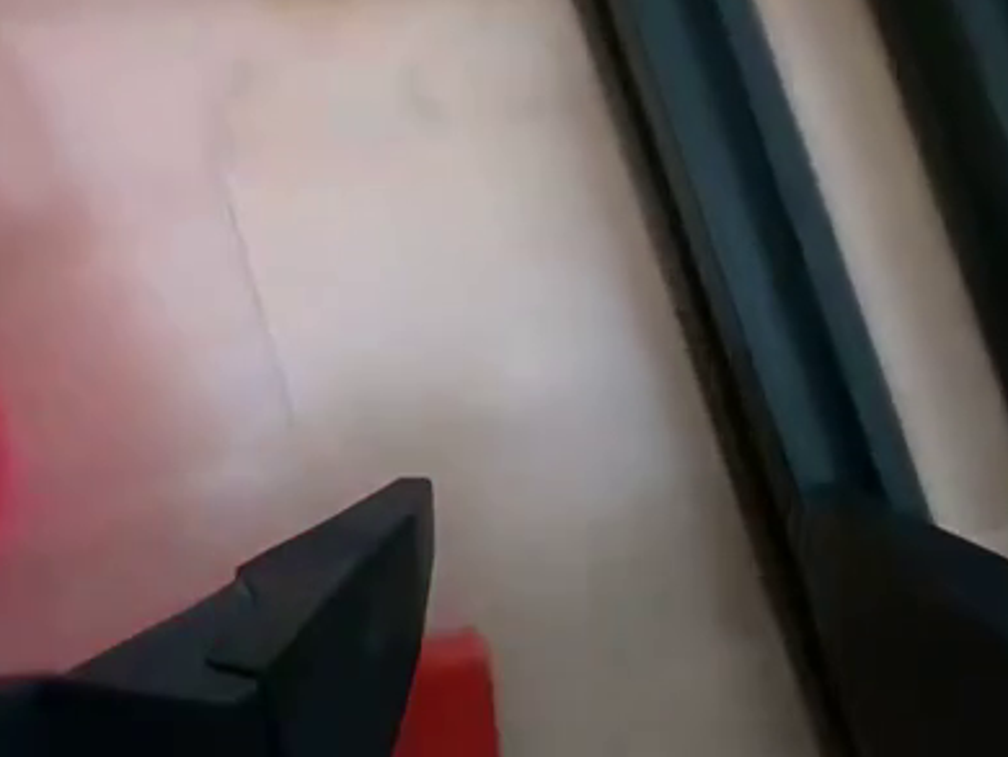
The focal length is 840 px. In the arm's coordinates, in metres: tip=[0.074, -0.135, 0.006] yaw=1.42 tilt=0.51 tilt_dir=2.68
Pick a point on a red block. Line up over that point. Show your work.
Red block: pixel (456, 727)
Spot straight below the gripper: (579, 497)
Offset right in the picture ≈ -0.021 m
Offset up in the picture ≈ -0.031 m
Picture right, in the arm's axes = (cos(yaw), sin(yaw)) = (cos(1.42), sin(1.42)) = (0.150, 0.989)
Picture up, in the arm's axes = (-sin(yaw), cos(yaw)) = (-0.989, 0.150)
Move = offset right · picture right + offset up · picture up = -0.021 · (0.150, 0.989) + (-0.031) · (-0.989, 0.150) = (0.028, -0.025) m
New position = tip + move = (0.074, -0.135) + (0.028, -0.025) = (0.102, -0.160) m
Length of the move = √(0.028² + (-0.025)²) = 0.038 m
Lined up before moving (within 0.02 m)? 0.038 ≥ 0.02, so no
